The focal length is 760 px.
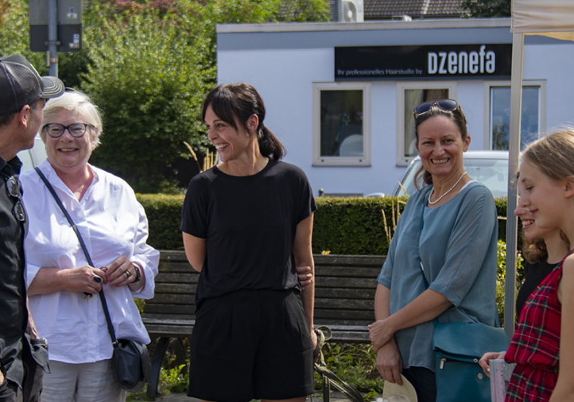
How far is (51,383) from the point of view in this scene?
300 centimetres

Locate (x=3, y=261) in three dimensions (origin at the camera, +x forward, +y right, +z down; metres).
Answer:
(2.50, -0.93, 0.20)

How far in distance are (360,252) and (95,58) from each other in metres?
15.0

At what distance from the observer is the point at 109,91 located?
20.1 meters

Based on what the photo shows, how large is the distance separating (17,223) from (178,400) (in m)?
3.19

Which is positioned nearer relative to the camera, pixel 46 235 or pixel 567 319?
pixel 567 319

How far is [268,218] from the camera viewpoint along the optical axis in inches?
119

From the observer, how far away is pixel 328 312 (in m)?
5.89

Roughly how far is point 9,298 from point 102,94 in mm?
18315

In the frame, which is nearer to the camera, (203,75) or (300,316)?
(300,316)

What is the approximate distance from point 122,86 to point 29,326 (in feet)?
59.2

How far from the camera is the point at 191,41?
24039 millimetres

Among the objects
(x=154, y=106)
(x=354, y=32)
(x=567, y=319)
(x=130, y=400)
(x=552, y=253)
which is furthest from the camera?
(x=154, y=106)

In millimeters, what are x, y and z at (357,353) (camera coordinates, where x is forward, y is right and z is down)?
(6130, 570, 1234)

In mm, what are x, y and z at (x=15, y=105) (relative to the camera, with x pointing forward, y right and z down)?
(2553, -900, -317)

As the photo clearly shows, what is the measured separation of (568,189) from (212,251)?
1.45 m

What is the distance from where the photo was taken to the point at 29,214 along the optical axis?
3.09m

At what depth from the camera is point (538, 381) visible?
2.11 m

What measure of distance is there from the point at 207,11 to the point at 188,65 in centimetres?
456

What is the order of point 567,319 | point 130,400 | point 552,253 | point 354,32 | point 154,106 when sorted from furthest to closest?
point 154,106 → point 354,32 → point 130,400 → point 552,253 → point 567,319

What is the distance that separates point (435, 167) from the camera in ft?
9.93

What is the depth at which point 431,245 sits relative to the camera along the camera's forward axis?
295cm
